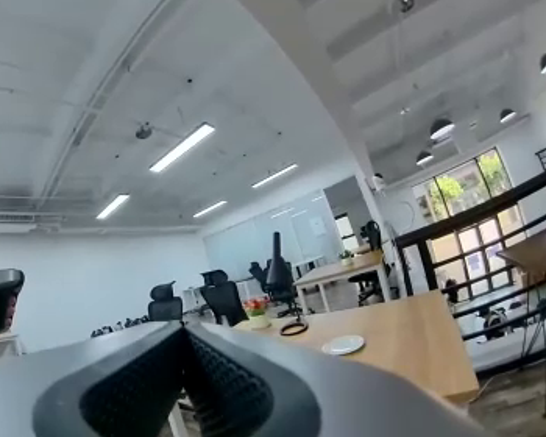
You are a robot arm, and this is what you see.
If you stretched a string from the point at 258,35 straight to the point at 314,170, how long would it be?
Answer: Just about 13.8 ft.
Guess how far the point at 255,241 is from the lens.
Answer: 22.8 ft.
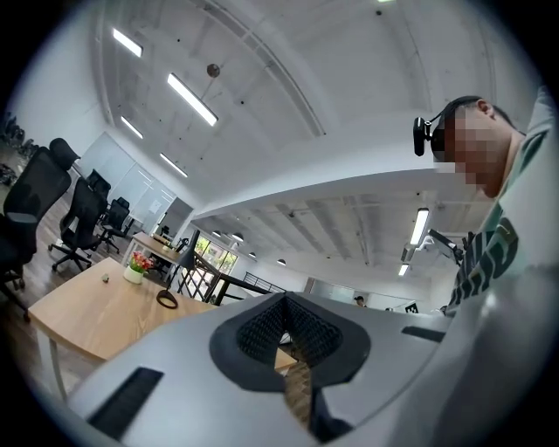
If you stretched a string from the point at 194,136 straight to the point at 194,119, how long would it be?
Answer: Just about 2.3 ft.
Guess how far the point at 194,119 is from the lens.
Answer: 8.6 ft.
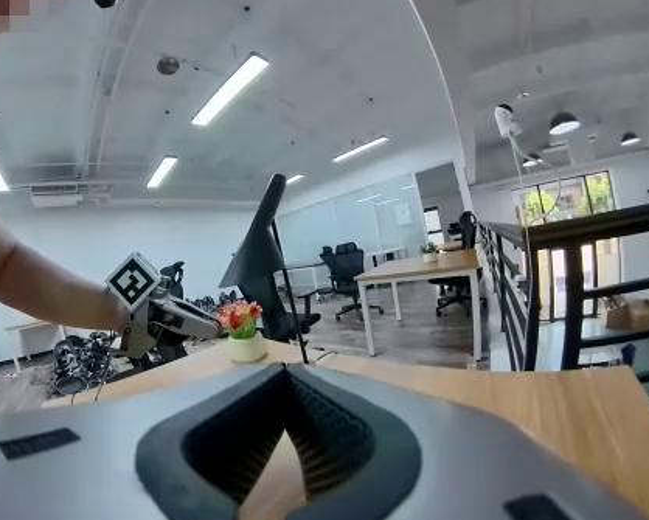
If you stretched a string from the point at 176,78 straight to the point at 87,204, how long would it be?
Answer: Just about 11.3 ft.
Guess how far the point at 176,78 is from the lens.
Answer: 7.4 ft.
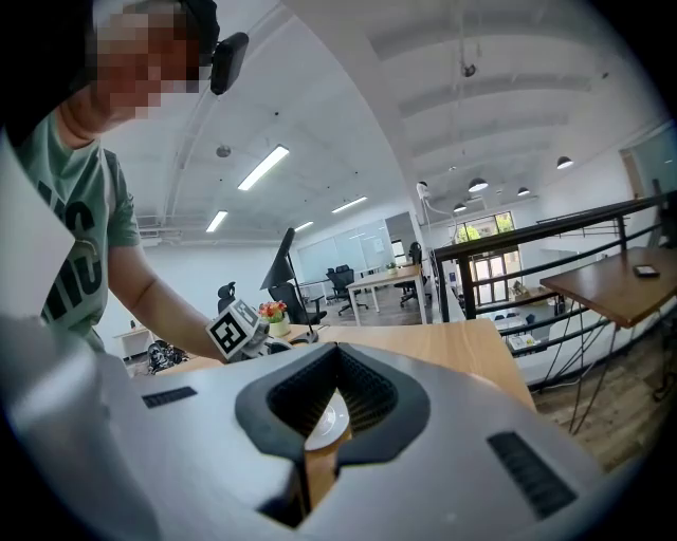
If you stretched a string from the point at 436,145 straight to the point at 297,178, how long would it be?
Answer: Just about 12.8 ft.
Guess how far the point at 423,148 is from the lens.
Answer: 11.1 ft.
